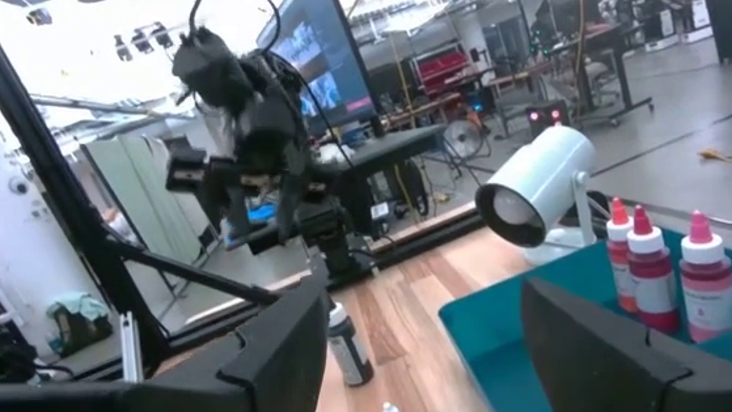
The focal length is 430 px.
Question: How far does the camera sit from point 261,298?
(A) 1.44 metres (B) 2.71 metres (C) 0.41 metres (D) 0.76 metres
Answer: D

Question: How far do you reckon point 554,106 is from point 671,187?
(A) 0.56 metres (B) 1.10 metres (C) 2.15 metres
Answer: C

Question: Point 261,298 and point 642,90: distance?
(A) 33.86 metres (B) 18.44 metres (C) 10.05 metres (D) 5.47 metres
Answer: D

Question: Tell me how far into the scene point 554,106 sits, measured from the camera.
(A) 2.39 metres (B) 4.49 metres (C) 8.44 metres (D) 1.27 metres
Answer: B

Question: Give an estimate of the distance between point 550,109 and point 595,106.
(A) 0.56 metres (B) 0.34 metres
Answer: A

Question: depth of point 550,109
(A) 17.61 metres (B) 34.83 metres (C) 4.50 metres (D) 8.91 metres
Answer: C

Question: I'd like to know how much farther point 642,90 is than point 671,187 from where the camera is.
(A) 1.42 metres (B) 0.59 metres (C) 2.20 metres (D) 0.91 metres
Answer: C

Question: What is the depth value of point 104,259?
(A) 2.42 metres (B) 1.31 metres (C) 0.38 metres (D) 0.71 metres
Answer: D

